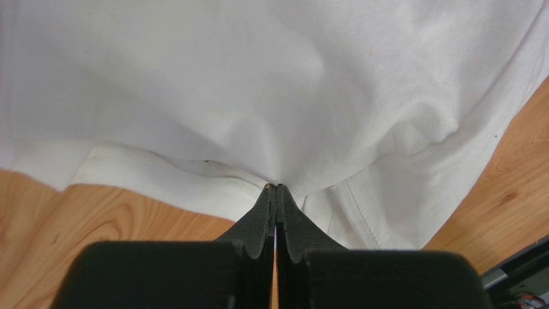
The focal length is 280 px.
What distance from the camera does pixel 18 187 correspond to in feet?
0.485

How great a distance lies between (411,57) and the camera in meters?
0.145

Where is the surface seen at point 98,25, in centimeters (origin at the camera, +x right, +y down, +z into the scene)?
(-7.3, -5.4, 11.3)

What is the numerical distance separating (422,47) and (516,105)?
0.080m

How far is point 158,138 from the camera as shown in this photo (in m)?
0.144

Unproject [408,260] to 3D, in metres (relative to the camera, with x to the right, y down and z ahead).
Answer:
(0.015, 0.012, 0.032)

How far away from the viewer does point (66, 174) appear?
0.137m

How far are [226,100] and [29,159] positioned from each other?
0.095m

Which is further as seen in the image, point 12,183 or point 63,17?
point 12,183

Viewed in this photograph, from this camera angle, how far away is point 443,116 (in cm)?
16.1

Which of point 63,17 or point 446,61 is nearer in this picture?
point 63,17

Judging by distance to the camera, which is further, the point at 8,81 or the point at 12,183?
the point at 12,183

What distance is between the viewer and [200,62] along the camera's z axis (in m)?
0.129

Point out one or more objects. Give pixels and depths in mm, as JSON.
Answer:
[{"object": "white t-shirt", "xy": [258, 83], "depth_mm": 141}]

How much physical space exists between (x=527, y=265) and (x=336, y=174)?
341mm

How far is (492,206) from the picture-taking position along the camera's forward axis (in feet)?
0.820

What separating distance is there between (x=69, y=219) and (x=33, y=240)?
29 mm

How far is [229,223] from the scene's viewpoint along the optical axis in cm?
19.4
